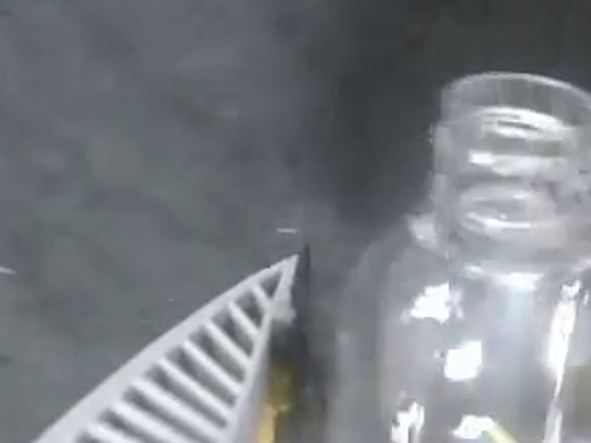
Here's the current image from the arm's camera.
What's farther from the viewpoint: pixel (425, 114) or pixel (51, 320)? Pixel (51, 320)
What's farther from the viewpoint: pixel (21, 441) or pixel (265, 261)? Pixel (21, 441)
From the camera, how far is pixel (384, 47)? Approximately 12.3 cm
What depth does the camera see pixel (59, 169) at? Approximately 13.9 cm
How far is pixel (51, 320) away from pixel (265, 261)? Approximately 3.6 cm
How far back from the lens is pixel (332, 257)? Approximately 14.0 cm
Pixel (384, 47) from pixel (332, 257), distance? Approximately 3.4 cm
